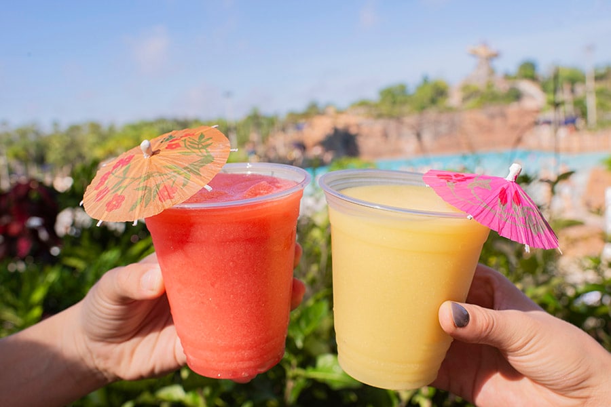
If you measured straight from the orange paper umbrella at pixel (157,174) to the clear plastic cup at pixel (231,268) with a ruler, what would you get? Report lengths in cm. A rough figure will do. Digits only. 7
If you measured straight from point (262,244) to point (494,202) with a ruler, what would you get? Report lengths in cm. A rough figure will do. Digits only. 13
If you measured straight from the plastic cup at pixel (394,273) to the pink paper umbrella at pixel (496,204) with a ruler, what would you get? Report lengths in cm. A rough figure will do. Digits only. 7
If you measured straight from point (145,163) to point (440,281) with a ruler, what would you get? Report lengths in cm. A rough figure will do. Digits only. 18
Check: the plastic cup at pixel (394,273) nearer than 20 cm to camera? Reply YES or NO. NO
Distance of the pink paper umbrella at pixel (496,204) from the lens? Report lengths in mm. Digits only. 365
